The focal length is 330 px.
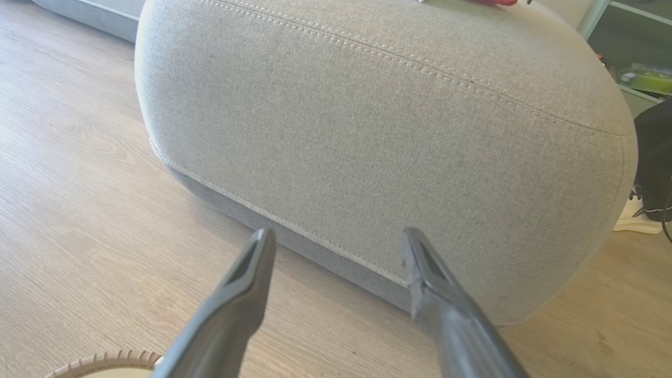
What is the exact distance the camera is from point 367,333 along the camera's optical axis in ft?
1.44

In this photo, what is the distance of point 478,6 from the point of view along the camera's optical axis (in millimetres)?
360

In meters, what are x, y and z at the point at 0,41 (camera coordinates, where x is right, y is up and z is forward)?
(-0.968, 0.428, 0.936)

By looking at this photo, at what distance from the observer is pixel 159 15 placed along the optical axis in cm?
36.4

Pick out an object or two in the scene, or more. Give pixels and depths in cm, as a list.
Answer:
- basket (77, 368): 21.6 cm
- seat (356, 136): 30.5 cm

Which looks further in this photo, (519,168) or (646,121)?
(646,121)

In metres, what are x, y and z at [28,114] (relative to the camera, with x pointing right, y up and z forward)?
(-0.651, 0.159, 0.694)

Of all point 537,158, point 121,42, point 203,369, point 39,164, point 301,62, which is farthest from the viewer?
point 121,42

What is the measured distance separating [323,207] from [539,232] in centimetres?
21.1

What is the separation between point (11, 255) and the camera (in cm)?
43.5

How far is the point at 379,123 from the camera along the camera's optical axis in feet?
0.95

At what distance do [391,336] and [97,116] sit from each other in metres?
0.76

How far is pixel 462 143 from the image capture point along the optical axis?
0.27 m

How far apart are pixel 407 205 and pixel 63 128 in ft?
2.42

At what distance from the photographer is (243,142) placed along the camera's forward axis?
37.4 centimetres

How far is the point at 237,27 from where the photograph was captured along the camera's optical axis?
12.93 inches

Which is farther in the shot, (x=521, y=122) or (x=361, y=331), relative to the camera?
(x=361, y=331)

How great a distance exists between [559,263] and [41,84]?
1087 millimetres
